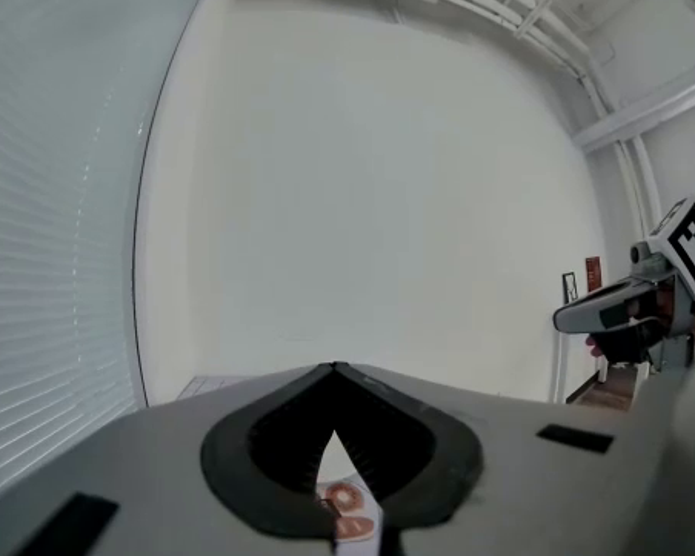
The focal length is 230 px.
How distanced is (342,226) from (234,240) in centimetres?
38.1

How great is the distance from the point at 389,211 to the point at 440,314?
0.449 meters

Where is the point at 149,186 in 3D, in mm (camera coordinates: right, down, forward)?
(-497, -223, 437)

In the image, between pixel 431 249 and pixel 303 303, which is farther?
pixel 431 249

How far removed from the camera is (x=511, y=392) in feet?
3.225

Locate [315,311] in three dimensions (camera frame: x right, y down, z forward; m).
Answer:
(-0.107, 0.114, 0.786)

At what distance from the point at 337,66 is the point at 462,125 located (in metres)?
0.673

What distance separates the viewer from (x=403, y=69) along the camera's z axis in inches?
35.46

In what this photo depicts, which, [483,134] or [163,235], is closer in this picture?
[163,235]

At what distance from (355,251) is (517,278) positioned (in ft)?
2.675

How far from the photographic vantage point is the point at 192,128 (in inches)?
25.63

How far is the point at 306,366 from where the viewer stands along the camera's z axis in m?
0.775

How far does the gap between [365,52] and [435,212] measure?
898 mm

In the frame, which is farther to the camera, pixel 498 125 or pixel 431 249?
pixel 498 125

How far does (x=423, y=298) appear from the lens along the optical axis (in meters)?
0.877

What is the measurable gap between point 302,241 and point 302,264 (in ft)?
0.264

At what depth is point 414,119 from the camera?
0.897 metres

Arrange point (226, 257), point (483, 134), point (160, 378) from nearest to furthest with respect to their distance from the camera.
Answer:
point (160, 378) → point (226, 257) → point (483, 134)

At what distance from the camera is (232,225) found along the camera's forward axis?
72.4 centimetres

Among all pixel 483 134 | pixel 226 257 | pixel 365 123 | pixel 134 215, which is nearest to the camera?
pixel 134 215

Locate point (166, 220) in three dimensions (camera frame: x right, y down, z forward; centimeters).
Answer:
(-51.8, -15.7, 53.9)

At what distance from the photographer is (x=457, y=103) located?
3.168 ft

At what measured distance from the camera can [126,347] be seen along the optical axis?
0.379 meters
